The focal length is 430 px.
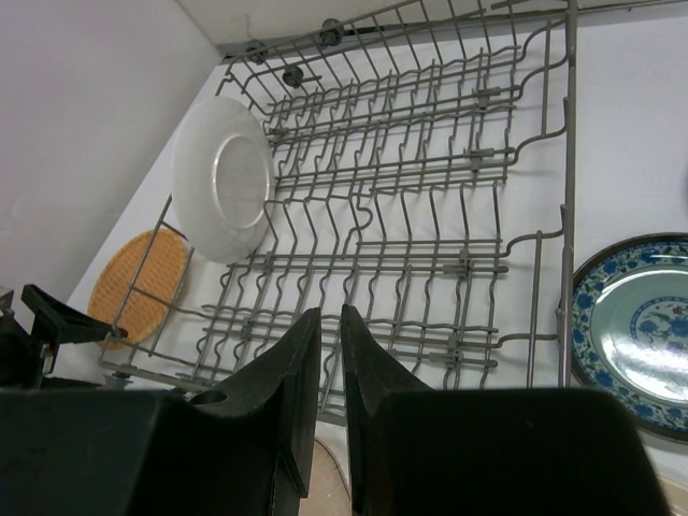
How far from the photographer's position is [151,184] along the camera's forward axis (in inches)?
28.10

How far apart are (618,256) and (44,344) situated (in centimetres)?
54.9

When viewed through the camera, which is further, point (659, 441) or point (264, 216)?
point (264, 216)

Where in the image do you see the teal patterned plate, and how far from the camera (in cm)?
(634, 329), 30.6 cm

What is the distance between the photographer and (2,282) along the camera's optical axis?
2.053ft

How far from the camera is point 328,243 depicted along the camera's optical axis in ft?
1.58

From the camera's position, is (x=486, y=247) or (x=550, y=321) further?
(x=486, y=247)

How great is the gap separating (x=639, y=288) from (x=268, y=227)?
392 mm

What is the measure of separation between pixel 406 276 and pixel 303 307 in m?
0.12

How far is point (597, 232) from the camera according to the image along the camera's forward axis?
35.1 cm

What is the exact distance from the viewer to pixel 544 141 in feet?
1.35

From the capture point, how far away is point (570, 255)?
281 mm

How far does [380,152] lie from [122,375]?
36.9 centimetres

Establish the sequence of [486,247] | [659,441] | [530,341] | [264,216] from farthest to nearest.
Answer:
[264,216] > [486,247] > [530,341] > [659,441]

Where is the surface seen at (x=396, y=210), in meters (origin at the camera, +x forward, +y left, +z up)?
(0.458, -0.054, 0.055)

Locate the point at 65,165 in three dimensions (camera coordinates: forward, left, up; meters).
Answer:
(0.661, 0.442, 0.151)

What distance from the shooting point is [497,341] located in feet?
1.15

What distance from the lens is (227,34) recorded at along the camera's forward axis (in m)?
0.78
